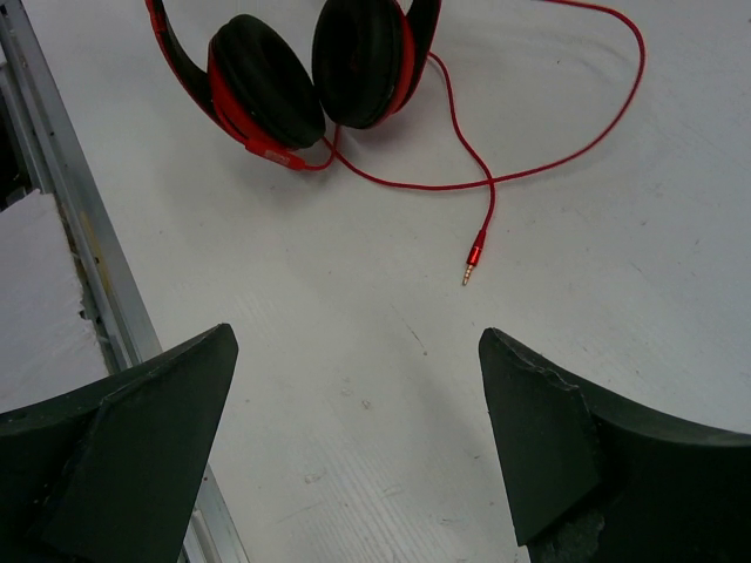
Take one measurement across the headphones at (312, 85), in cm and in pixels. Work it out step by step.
True size ≈ 15.0 cm
Endpoints: (182, 85), (417, 85)
Apparent size = 417 − 182 = 235 px
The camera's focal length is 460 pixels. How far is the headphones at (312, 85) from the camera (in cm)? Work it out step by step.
Distance from the camera = focal length × true size ÷ apparent size = 460 × 15.0 ÷ 235 = 29.4 cm
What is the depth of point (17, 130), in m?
0.49
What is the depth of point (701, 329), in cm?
25.4
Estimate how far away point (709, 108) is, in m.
0.30
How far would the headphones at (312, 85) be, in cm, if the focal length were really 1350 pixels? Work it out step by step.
Distance from the camera = focal length × true size ÷ apparent size = 1350 × 15.0 ÷ 235 = 86.2 cm
